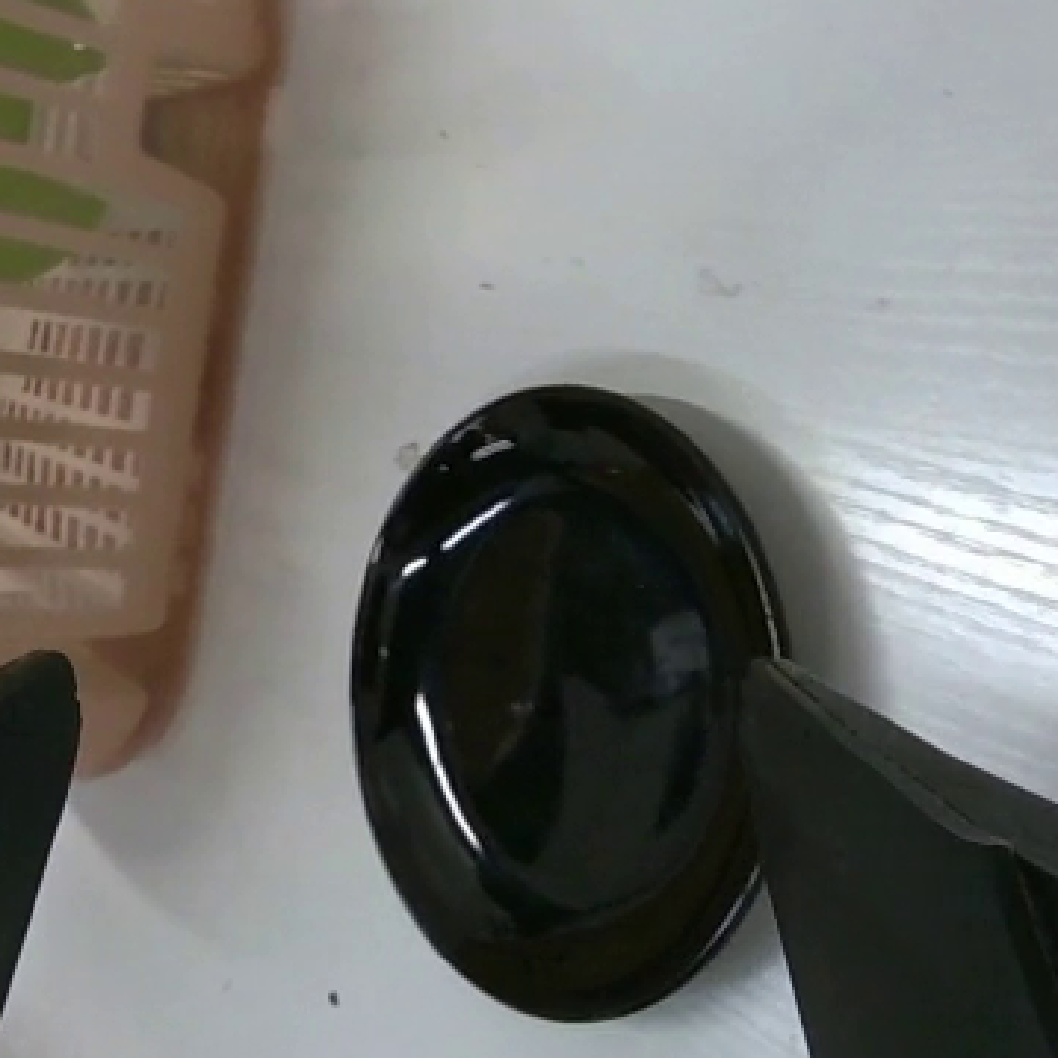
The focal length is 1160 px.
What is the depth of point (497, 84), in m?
0.334
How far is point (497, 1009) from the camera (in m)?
0.305
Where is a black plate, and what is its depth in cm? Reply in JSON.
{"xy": [571, 601], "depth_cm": 28.3}
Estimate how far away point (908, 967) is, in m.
0.094
